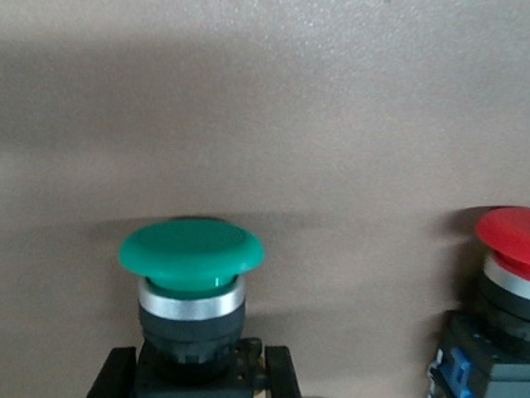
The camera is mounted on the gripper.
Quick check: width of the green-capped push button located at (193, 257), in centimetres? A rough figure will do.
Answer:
Approximately 4 cm.
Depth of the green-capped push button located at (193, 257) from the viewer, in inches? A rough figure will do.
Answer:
That's 5 in.
